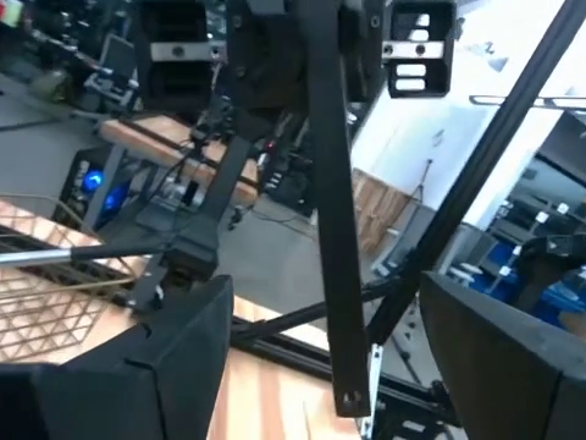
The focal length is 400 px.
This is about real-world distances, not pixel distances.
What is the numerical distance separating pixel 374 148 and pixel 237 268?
2.642 metres

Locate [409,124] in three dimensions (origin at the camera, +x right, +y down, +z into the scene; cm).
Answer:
(143.3, -117.7, 485.3)

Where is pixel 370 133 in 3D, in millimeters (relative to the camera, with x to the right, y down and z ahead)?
(972, -1078, 4960)

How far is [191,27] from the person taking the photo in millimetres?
215

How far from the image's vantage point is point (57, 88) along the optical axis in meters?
4.382

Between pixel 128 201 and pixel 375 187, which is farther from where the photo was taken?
pixel 375 187

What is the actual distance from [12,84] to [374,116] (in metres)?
4.170

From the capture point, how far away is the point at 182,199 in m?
3.021

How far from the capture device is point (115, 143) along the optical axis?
6.026 feet

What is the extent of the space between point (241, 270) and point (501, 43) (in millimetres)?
3575

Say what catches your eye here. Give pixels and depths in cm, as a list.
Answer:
- silvery shaft (25,254): 48.9 cm

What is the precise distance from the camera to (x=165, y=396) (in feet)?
0.203

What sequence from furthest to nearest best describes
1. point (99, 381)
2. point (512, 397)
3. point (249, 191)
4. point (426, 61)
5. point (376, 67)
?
1. point (249, 191)
2. point (426, 61)
3. point (376, 67)
4. point (512, 397)
5. point (99, 381)

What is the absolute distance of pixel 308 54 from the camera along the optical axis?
0.162 m

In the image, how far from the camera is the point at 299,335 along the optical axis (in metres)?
0.817

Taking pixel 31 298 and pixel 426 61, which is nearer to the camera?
pixel 426 61

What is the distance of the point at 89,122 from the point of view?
15.763 ft

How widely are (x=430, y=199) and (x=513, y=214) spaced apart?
3.177 ft
